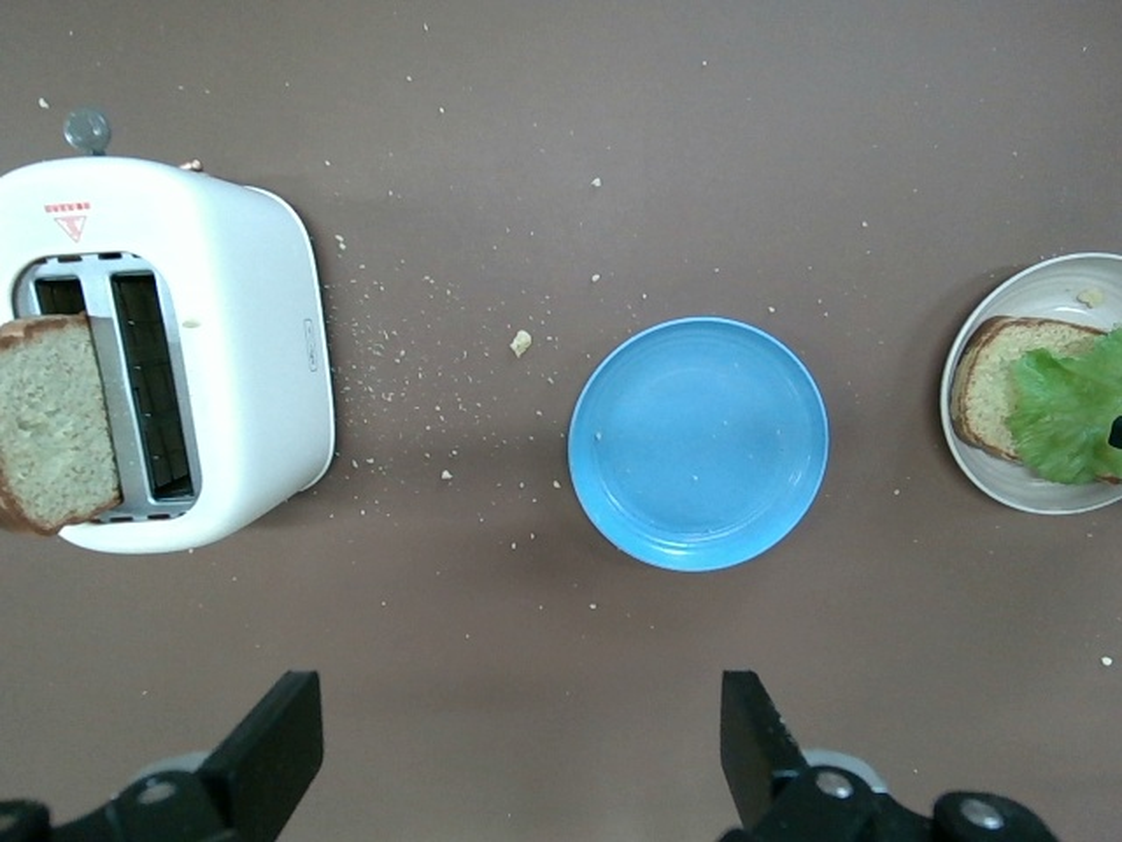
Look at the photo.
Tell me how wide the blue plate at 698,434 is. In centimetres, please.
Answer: 19.7 cm
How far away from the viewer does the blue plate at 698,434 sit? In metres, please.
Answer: 0.531 m
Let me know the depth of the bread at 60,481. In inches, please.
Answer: 13.6 in
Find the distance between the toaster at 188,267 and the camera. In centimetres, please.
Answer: 35.9 cm
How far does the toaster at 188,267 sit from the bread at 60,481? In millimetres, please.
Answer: 128 mm
